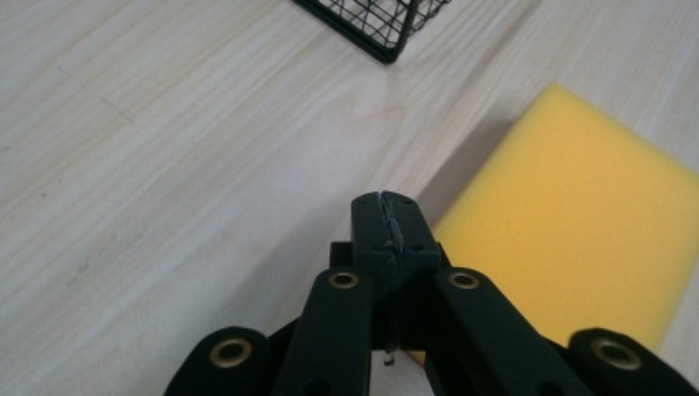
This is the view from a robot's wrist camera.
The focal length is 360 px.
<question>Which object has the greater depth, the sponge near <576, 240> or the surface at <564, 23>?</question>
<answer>surface at <564, 23></answer>
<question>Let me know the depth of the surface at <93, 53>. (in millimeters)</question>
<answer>156</answer>
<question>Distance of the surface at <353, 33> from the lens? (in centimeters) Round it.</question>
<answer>17</answer>
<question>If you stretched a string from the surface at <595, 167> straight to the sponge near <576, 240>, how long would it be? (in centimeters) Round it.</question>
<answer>3</answer>
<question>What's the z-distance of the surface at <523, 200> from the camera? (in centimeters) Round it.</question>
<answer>12</answer>
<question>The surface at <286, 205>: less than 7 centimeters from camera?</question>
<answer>No</answer>
